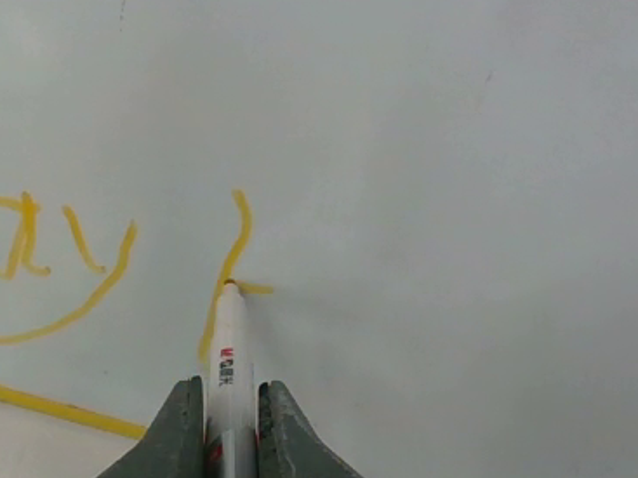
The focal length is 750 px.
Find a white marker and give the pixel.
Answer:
[230, 395]

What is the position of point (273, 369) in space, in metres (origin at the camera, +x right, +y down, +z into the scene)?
(-0.014, 0.040, 0.227)

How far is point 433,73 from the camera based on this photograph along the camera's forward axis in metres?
0.19

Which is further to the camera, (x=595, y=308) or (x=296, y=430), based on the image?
(x=595, y=308)

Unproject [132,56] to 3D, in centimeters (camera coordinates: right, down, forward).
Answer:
(-4.8, -4.7, 19.5)

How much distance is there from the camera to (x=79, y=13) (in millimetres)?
192

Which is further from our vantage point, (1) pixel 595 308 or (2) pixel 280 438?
(1) pixel 595 308

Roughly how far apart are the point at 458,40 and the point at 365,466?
130 millimetres

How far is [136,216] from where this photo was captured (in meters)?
0.21

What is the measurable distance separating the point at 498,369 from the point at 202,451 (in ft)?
0.41

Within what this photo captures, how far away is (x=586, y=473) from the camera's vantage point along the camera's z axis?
22.8 centimetres

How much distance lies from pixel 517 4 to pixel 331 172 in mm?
59

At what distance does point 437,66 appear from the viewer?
0.622ft

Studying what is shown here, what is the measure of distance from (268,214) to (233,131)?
25 millimetres

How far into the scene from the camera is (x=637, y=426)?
0.724 feet

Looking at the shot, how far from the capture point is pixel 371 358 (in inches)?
8.74

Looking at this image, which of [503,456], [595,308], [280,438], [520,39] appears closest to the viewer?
[280,438]

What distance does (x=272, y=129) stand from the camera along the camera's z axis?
19.9cm

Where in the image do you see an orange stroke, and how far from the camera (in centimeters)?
[235,247], 21.3 centimeters
